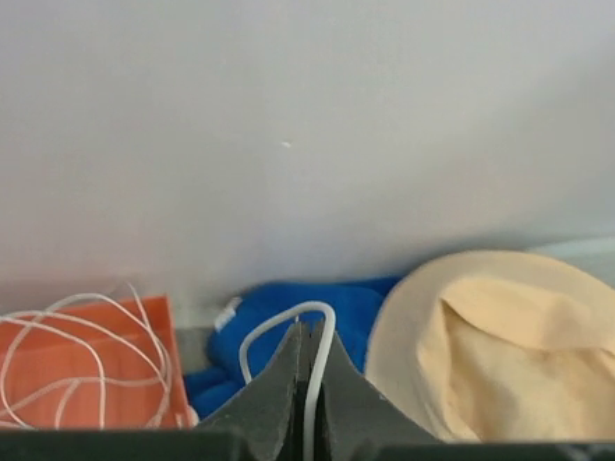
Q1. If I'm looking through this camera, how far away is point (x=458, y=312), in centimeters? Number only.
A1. 40.7

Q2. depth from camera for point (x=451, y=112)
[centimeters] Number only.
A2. 35.3

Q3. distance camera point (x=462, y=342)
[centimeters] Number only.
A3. 41.0

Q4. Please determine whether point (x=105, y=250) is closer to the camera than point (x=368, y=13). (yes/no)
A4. no

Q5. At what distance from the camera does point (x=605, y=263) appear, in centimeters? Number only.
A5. 57.6

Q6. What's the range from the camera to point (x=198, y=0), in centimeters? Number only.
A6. 25.0

